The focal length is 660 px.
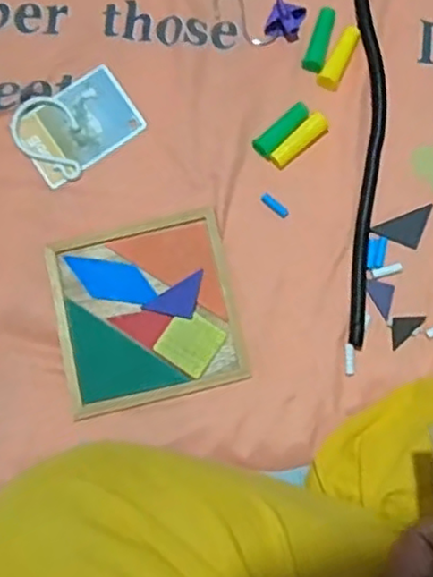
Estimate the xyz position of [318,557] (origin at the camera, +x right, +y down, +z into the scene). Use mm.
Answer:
(57, 149, 373)

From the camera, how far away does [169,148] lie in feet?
1.889

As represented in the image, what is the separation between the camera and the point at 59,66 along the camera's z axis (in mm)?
584

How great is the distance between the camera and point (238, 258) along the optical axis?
0.552 metres

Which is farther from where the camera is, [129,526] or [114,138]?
[114,138]

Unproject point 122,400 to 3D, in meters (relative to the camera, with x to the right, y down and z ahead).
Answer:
(-0.076, 0.089, 0.543)

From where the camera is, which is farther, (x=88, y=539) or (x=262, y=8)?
(x=262, y=8)

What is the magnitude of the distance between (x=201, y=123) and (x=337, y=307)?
0.653 ft

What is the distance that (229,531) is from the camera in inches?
14.16

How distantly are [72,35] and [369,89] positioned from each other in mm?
271

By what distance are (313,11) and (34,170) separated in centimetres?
28.7

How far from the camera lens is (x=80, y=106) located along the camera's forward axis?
1.885 ft

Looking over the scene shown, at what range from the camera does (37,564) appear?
329 millimetres

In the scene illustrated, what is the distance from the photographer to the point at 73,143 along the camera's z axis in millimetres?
574

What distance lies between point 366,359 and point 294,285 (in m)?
0.084

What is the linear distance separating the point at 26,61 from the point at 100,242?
180mm

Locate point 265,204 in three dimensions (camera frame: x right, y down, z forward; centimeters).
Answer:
(4.2, -7.3, 56.0)

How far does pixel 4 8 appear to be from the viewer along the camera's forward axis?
1.940ft

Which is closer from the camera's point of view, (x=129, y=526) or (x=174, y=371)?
(x=129, y=526)

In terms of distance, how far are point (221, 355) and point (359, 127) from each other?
231 mm

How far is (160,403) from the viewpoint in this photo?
1.782ft
